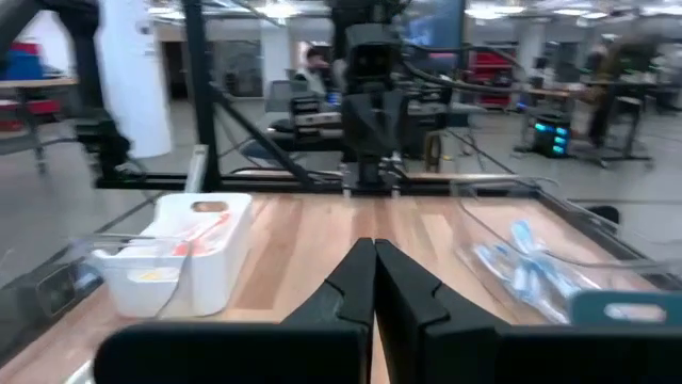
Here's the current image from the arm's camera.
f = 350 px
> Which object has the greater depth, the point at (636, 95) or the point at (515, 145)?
The point at (515, 145)
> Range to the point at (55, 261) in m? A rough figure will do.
~0.4 m
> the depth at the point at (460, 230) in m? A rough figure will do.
~0.6 m
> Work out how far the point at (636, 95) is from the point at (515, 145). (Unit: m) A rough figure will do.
~1.4 m
